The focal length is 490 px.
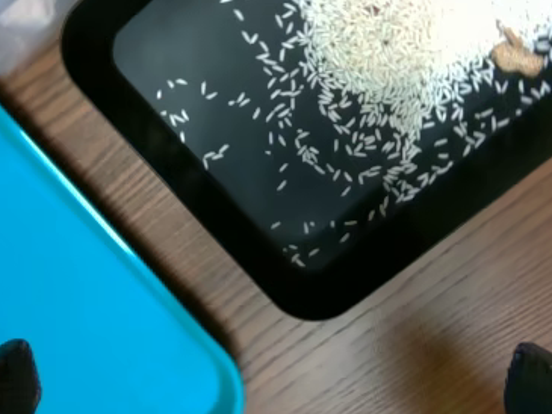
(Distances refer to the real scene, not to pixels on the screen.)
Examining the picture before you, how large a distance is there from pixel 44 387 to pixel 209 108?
0.195 metres

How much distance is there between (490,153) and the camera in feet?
0.847

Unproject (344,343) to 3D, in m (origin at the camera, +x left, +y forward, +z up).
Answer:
(-0.040, 0.293, -0.080)

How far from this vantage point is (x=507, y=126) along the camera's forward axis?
0.257m

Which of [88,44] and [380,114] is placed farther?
[380,114]

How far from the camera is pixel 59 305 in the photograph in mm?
280

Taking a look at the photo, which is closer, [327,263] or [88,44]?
[88,44]

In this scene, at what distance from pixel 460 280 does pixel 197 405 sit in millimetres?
173

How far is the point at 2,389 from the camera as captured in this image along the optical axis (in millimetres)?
84

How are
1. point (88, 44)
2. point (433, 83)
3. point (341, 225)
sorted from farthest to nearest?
point (341, 225) → point (433, 83) → point (88, 44)

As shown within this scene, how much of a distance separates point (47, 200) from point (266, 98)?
0.130 m

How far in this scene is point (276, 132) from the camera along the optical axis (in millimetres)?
256

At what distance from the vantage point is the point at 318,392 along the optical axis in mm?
301

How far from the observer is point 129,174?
10.35 inches

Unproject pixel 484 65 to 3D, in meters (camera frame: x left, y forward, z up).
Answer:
(-0.106, 0.248, 0.072)

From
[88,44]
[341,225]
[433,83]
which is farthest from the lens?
[341,225]

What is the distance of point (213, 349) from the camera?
0.907ft

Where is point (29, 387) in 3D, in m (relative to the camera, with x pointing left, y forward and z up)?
(0.047, 0.094, -0.035)

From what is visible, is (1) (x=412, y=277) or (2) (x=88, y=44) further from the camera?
(1) (x=412, y=277)

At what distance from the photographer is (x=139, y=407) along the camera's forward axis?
11.78 inches

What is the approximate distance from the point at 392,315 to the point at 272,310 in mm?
69

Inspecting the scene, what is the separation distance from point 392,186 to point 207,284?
4.59 inches

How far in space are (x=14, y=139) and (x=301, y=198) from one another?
0.507 feet
